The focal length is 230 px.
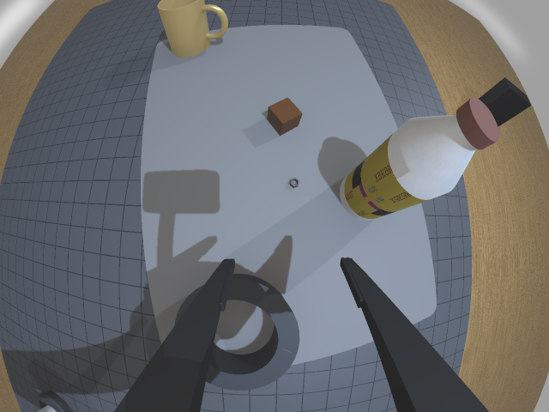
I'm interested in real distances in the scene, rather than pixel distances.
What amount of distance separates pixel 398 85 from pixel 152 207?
1.386 ft

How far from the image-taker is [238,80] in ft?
0.946

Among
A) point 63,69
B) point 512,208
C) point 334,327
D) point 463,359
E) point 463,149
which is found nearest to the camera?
point 463,149

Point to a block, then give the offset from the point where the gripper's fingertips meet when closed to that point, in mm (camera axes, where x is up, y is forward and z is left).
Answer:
(284, 116), offset (139, 102, -2)

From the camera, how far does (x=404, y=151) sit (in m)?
0.137

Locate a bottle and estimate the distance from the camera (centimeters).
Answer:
[418,161], 12.9 centimeters

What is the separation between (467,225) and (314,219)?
0.870 feet

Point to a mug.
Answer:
[190, 26]

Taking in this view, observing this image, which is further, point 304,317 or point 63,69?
point 63,69

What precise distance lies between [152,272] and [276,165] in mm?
191

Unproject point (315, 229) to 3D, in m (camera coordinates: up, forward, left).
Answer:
(-0.026, 0.253, -0.046)

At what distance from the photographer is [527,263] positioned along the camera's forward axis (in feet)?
3.827

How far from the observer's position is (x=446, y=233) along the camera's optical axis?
268mm

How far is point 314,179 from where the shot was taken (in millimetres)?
265

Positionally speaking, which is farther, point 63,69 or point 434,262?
point 63,69

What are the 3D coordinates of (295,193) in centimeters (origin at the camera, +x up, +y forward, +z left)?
(1.4, 26.0, -2.4)

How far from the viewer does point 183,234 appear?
239 millimetres

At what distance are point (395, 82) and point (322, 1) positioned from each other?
0.895 ft

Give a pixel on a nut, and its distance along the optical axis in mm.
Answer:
[296, 180], 260 mm

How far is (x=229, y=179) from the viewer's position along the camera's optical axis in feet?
0.842

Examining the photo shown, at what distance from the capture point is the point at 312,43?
31.9 centimetres
